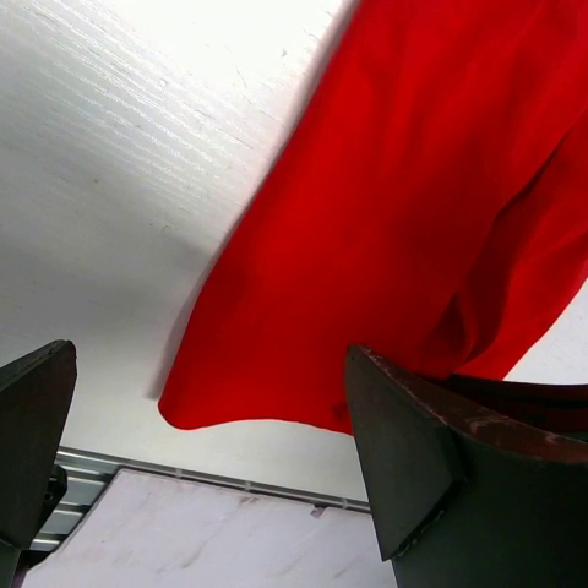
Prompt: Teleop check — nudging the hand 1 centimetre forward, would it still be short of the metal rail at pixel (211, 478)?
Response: Yes.

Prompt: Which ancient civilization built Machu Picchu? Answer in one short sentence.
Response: The Inca built Machu Picchu.

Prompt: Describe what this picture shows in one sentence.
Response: A piece of red fabric lies on a white wood-grained surface between the dark jaws of a gripper, with a metal strip and a marble-patterned surface near the bottom.

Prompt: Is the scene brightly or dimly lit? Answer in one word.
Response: Brightly

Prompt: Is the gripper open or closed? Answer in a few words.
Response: It is open.

